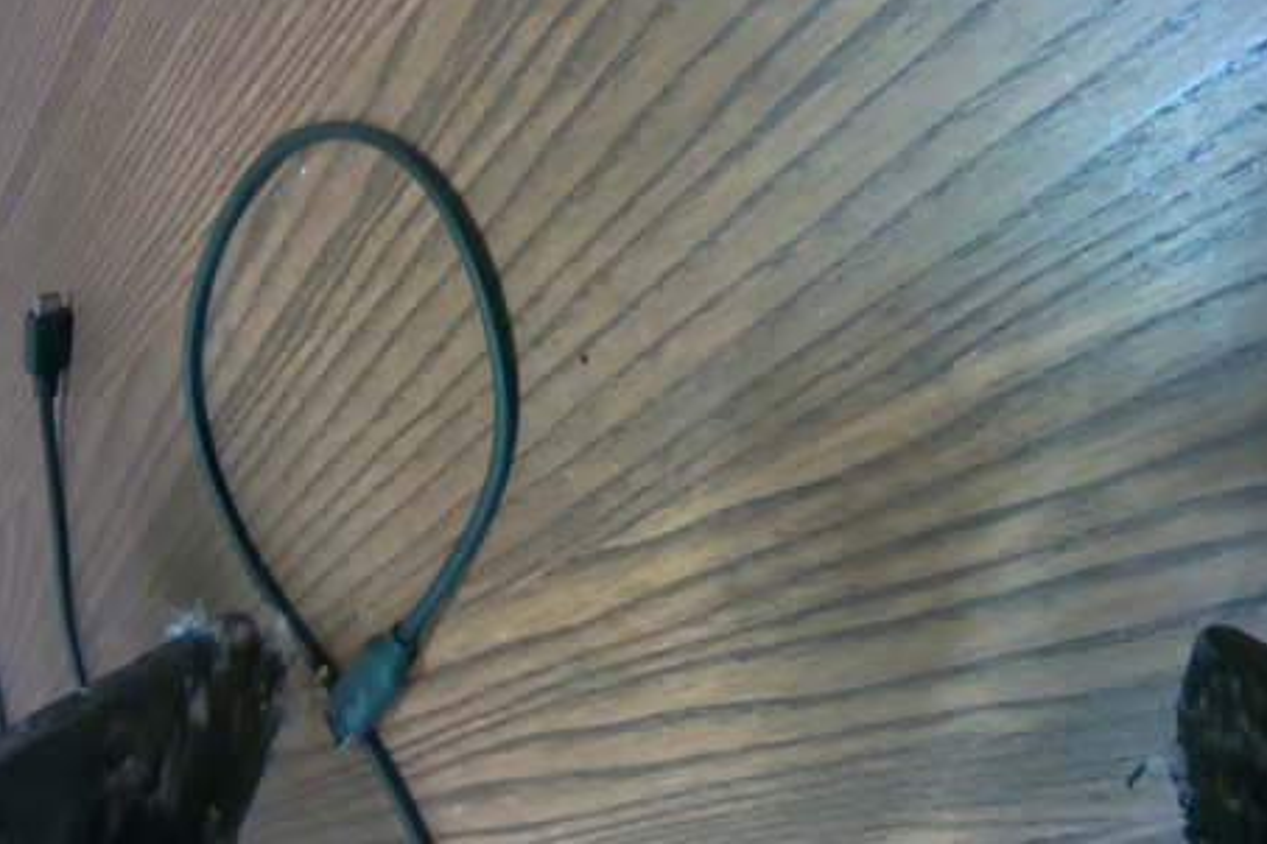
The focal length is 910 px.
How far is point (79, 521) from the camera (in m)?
0.334
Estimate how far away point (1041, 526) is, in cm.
13.6
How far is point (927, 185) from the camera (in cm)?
13.8
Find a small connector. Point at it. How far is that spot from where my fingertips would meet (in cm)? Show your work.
Where the fingertips would meet: at (742, 670), depth ~ 9.5 cm
Small connector: at (46, 317), depth ~ 30.5 cm
Ahead = object depth - fingertip depth = 30.5 - 9.5 = 21.0 cm
Right of the fingertips ~ -23.7 cm
Down from the fingertips ~ -4.2 cm
Distance = sqrt(ahead**2 + right**2 + down**2) = sqrt(21.0**2 + (-23.7)**2 + (-4.2)**2) = 31.9 cm
